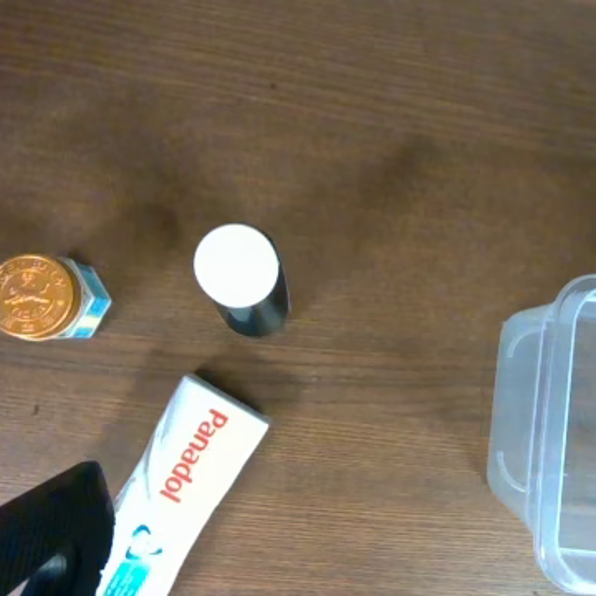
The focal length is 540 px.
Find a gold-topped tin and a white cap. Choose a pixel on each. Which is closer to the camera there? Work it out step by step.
Gold-topped tin: pixel (40, 298), depth ≈ 24.3 cm
White cap: pixel (242, 277), depth ≈ 19.8 cm
Depths: 19.8 < 24.3
Answer: white cap
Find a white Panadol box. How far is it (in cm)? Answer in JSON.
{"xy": [184, 480], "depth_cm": 26.3}
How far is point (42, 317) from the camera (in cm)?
24.3
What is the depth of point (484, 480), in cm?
31.5
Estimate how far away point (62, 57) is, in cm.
30.3
